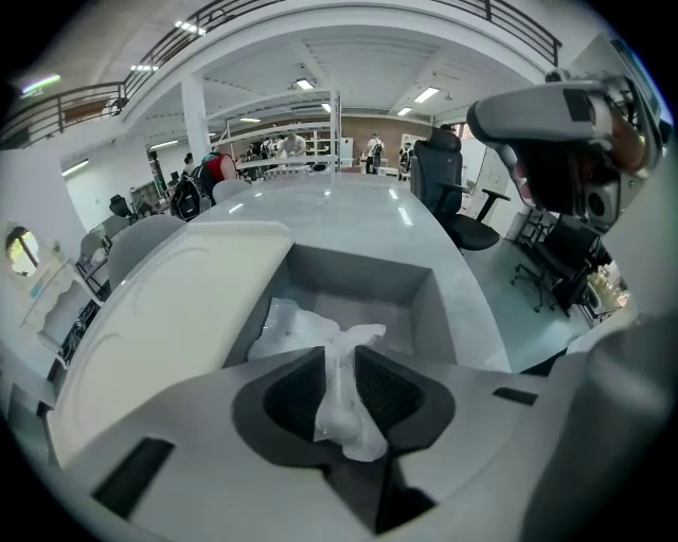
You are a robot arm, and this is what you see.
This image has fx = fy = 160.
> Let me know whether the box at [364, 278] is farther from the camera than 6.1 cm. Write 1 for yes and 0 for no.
1
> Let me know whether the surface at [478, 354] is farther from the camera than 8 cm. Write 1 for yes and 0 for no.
1
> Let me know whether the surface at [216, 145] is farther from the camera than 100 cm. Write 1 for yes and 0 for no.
1
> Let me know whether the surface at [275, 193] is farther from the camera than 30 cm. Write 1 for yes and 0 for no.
1
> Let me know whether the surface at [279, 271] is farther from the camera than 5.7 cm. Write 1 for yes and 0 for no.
1
